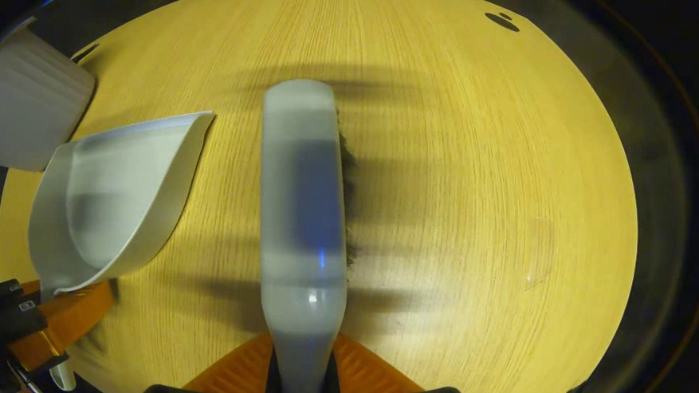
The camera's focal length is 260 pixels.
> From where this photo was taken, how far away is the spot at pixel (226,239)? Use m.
0.138 metres
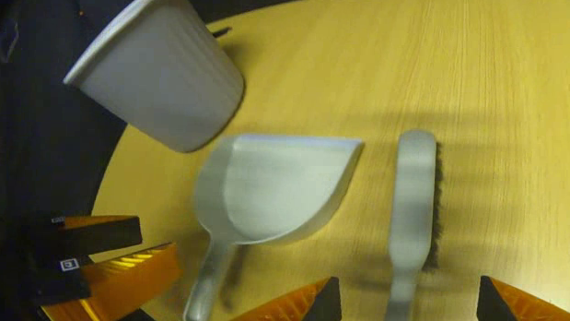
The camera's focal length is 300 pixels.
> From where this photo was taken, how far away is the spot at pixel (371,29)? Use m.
0.397 metres
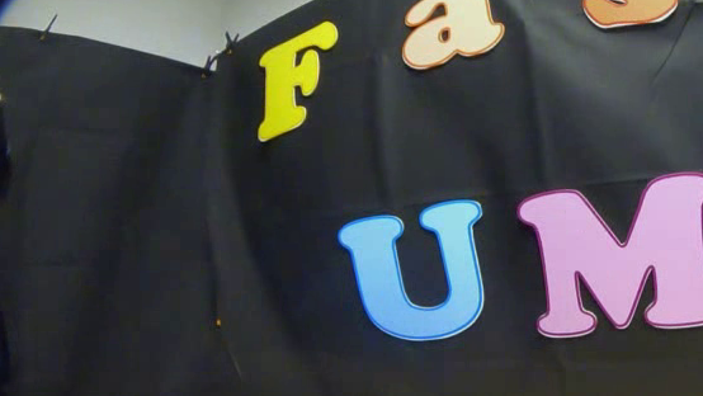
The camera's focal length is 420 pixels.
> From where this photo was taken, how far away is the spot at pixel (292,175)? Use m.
0.994 metres
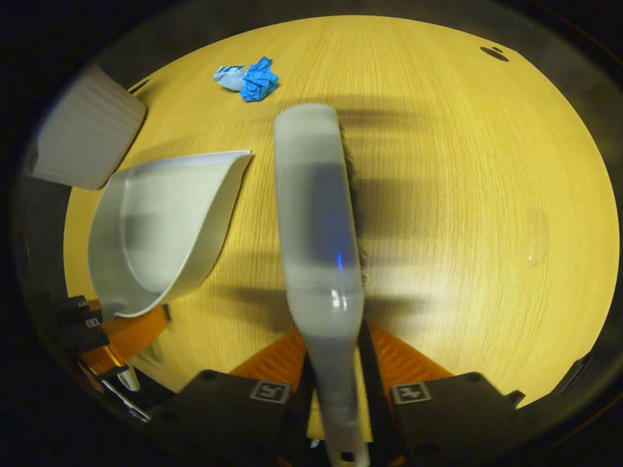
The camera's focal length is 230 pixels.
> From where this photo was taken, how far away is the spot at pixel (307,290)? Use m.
0.093 metres
